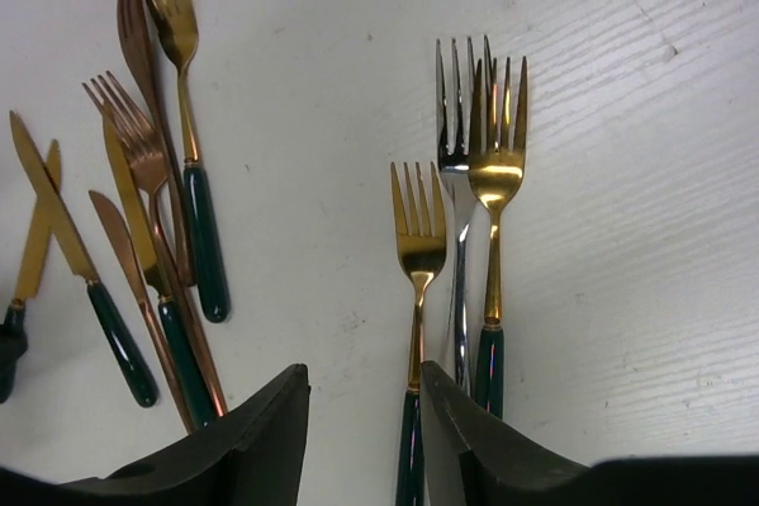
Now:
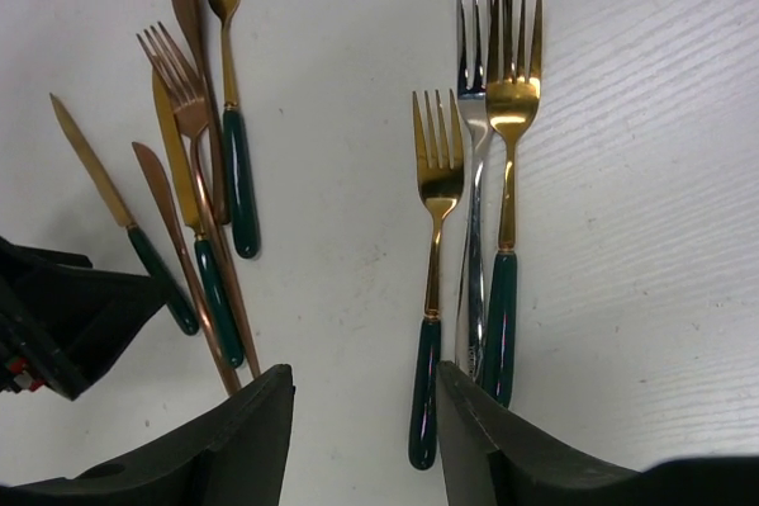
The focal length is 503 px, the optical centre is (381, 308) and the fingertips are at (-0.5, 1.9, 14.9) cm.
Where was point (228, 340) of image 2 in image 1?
[200, 404]
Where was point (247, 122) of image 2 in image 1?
[210, 179]
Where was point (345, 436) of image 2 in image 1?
[327, 504]
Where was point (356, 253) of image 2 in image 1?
[334, 319]
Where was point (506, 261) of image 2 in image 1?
[492, 335]
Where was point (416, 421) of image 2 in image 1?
[401, 494]
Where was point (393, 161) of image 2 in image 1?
[371, 228]
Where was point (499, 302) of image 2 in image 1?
[486, 375]
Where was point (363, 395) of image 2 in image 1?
[345, 463]
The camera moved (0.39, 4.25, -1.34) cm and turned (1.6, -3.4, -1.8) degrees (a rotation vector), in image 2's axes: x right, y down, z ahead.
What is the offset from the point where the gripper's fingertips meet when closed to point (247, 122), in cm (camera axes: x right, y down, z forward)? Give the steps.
Match in image 1: (210, 179)
Lens distortion: small
With the camera's turn undone = (210, 179) rotated by (-1.6, 3.4, 1.8) degrees = (247, 191)
Disparity in y = 191 - 122 = 69 px
Pixels from centre = 191 - 308 = -117 px
Depth = (focal length × move down - pixels from centre × move ahead) / disparity = (503 × 4.25 - (-117) × (-1.34)) / 69 = (2137.75 - 156.78) / 69 = 1980.97 / 69 = 28.7 cm
Right of the camera = (x - centre x) × depth / focal length = (247 - 381) × 28.7 / 503 = -7.6 cm
Down from the camera = (y - centre y) × depth / focal length = (122 - 308) × 28.7 / 503 = -10.6 cm
From the fingertips = (right, down, depth) - fingertips = (-7.6, -10.6, 28.7) - (-0.5, 1.9, 14.9) = (-7.1, -12.5, 13.8) cm
Between the fingers? no
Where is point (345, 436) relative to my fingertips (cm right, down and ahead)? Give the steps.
Match in image 1: (327, 504)
Lens distortion: small
With the camera's turn undone = (327, 504) rotated by (-1.6, 3.4, 1.8) degrees = (350, 518)
Disparity in y = 518 - 436 = 82 px
Pixels from centre = 518 - 308 = 210 px
Depth = (focal length × move down - pixels from centre × move ahead) / disparity = (503 × 4.25 - 210 × (-1.34)) / 82 = (2137.75 - (-281.4)) / 82 = 2419.15 / 82 = 29.5 cm
Right of the camera = (x - centre x) × depth / focal length = (345 - 381) × 29.5 / 503 = -2.1 cm
Down from the camera = (y - centre y) × depth / focal length = (436 - 308) × 29.5 / 503 = 7.5 cm
From the fingertips = (right, down, depth) - fingertips = (-2.1, 7.5, 29.5) - (-0.5, 1.9, 14.9) = (-1.6, 5.6, 14.6) cm
Between the fingers? no
